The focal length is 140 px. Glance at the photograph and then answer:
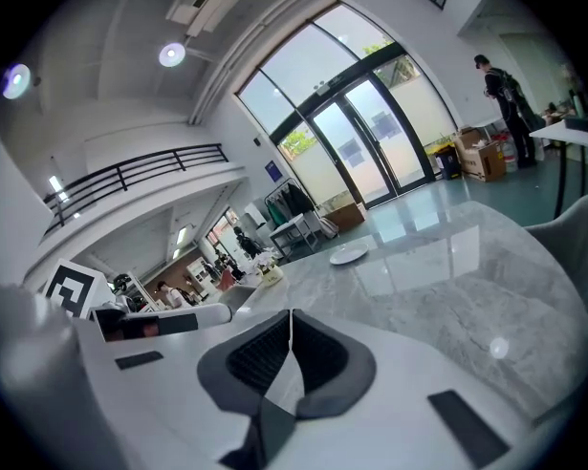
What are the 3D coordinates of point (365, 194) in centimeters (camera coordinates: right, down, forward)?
(152.1, -87.0, 283.7)

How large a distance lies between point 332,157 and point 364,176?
30.75 inches

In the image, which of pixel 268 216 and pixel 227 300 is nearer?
pixel 227 300

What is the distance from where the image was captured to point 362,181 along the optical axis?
2.75 metres

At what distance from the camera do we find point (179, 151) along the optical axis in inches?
95.74

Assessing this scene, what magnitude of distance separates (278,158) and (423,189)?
9.859 feet

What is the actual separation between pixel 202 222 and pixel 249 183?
114.18 inches

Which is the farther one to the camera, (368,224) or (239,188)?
(239,188)

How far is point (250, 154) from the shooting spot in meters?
3.17

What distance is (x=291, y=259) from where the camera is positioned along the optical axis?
9.863 feet

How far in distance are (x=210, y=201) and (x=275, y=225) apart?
2.28 metres

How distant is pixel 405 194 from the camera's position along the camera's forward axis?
7.862 ft

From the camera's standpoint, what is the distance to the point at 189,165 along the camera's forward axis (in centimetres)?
257.9

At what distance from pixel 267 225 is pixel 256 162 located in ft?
5.11

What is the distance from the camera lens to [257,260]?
0.73m

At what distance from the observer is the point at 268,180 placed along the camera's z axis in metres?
3.31

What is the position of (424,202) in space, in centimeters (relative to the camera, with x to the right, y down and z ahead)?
(201.7, -50.8, 175.8)

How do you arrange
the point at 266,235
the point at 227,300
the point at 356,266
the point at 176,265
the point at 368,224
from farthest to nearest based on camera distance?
1. the point at 176,265
2. the point at 266,235
3. the point at 368,224
4. the point at 227,300
5. the point at 356,266

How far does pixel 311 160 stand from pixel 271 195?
121.6cm

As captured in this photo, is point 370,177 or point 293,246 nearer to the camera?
point 370,177

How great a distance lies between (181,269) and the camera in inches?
205.91

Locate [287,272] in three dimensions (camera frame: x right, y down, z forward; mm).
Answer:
(-38, 216, 808)

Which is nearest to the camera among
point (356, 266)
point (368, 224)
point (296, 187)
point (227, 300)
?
point (356, 266)
